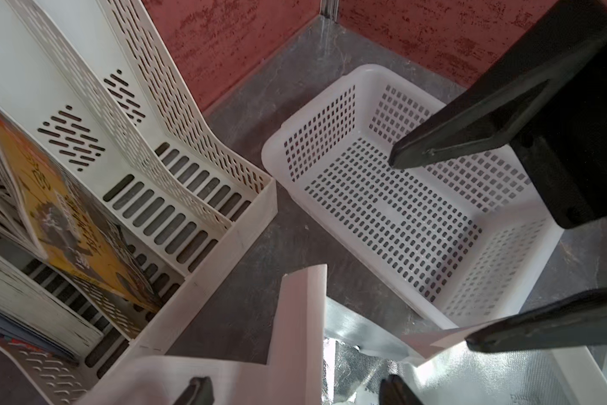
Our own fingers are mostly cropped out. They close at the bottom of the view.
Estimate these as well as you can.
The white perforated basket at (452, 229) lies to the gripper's right.
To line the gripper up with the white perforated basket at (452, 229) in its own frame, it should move 24.9cm right and 12.4cm down.
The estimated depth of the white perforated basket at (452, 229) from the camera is 45.9cm.
